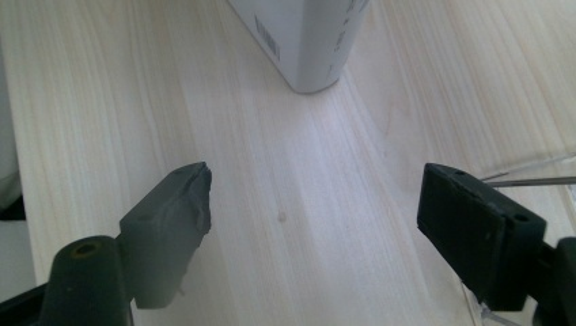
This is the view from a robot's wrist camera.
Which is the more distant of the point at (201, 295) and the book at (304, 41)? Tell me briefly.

The point at (201, 295) sits farther back.

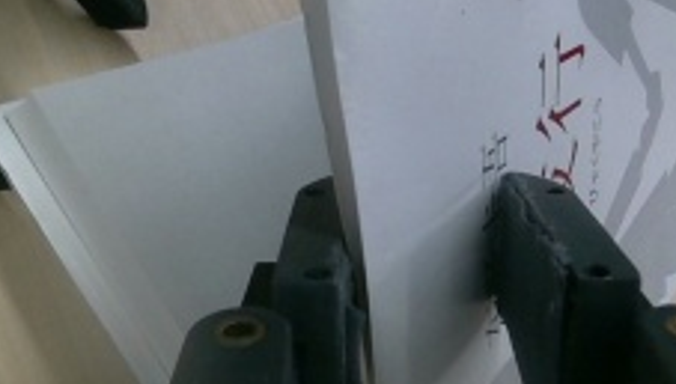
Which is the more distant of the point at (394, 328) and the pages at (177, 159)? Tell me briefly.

The pages at (177, 159) sits farther back.

